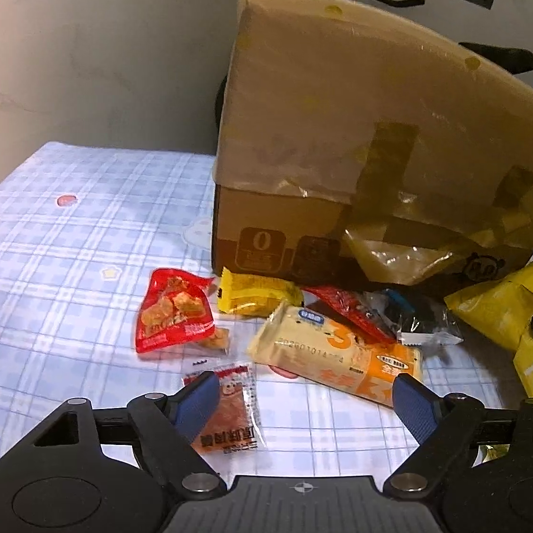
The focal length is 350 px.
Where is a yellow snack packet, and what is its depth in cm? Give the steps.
Location: (244, 295)
Endpoints: (219, 289), (299, 305)
Apparent size = sqrt((299 - 219)**2 + (305 - 289)**2) = 82 px
Physical size ~ 6.5 cm
Depth = focal length * physical size / apparent size = 350 * 6.5 / 82 = 27.7 cm
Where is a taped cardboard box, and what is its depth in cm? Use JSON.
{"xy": [376, 152], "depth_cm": 21.6}
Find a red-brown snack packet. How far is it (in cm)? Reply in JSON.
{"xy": [173, 314], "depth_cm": 23.0}
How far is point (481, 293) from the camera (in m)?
0.277
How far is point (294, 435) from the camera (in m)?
0.211
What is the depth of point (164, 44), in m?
0.899
